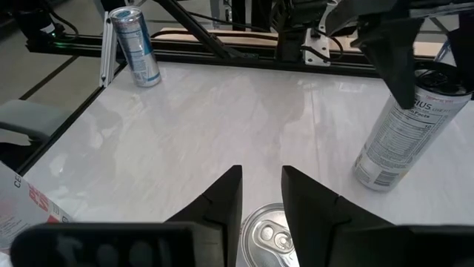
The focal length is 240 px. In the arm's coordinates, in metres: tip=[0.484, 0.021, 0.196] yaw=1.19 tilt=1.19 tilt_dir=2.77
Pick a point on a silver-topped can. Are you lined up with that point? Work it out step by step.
Silver-topped can: at (270, 236)
Where the gripper would land if lowered straight down: (258, 240)
Error right in the picture ≈ 0.008 m
Error up in the picture ≈ 0.002 m
Picture right, in the arm's axes = (cos(yaw), sin(yaw)) = (cos(1.19), sin(1.19)) = (0.372, 0.928)
Picture up, in the arm's axes = (-sin(yaw), cos(yaw)) = (-0.928, 0.372)
Move = error right × picture right + error up × picture up = 0.008 × (0.372, 0.928) + 0.002 × (-0.928, 0.372) = (0.001, 0.008) m
Goal = tip + move = (0.484, 0.021) + (0.001, 0.008) = (0.485, 0.029) m
Distance to move = √(0.001² + 0.008²) = 0.008 m
Lined up (within 0.02 m)? 0.008 < 0.02, so yes
